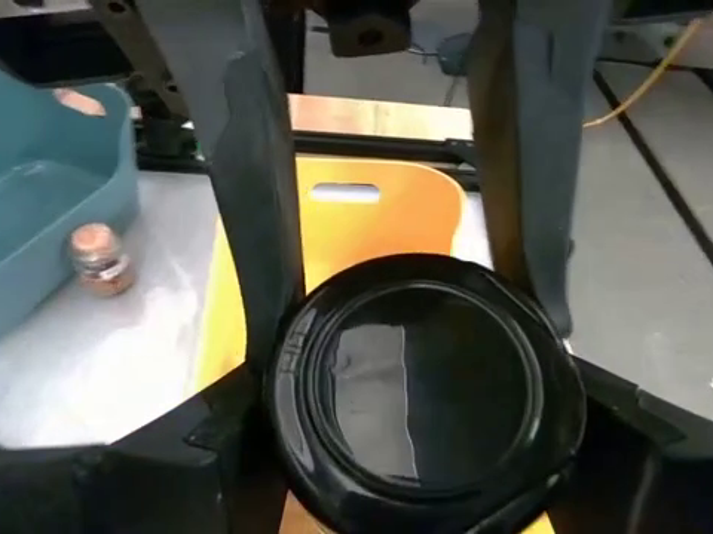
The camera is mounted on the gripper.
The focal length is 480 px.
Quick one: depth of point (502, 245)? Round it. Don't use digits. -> nine centimetres
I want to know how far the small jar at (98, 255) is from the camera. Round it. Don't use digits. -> forty centimetres
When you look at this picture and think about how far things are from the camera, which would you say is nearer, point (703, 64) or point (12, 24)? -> point (12, 24)
